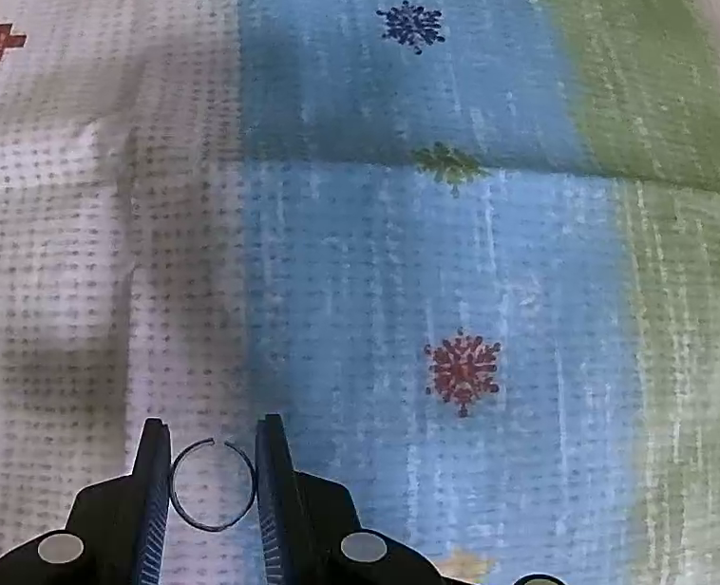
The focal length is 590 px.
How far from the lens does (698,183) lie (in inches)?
7.31

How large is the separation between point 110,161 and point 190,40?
0.171ft

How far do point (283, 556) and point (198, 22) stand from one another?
163 mm

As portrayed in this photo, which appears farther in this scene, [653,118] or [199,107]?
[653,118]

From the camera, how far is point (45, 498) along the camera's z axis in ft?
0.415

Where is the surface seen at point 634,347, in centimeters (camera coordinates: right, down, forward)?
(8.4, 1.6, 16.4)

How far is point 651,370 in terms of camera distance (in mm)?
163

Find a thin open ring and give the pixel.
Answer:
(213, 485)

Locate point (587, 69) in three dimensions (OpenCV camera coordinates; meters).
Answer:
(0.086, -0.078, 0.190)

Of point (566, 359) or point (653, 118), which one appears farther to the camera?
point (653, 118)

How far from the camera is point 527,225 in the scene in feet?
0.542

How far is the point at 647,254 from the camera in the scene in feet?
0.564

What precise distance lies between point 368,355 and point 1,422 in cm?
9.9

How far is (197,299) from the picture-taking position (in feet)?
0.474

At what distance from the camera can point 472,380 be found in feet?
0.502

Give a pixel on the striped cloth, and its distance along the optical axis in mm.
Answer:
(413,269), 156 mm

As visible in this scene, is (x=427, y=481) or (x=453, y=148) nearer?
(x=427, y=481)

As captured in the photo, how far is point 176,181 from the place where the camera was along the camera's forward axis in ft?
0.484

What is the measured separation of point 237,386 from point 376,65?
0.352 ft
